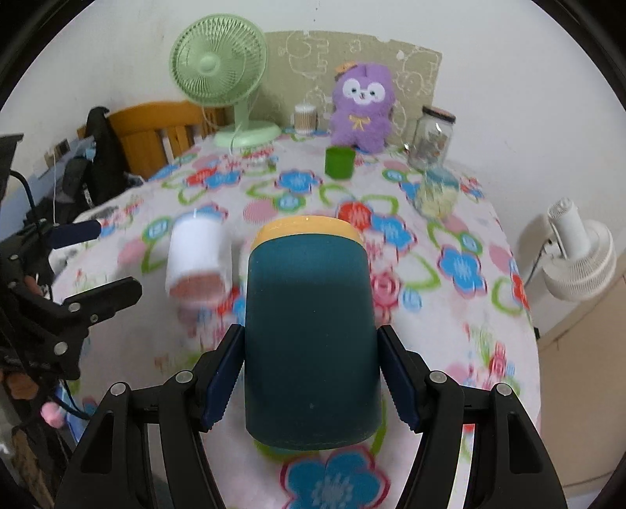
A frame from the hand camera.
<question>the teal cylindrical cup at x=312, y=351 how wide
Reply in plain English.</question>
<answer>My estimate is 6 centimetres.</answer>
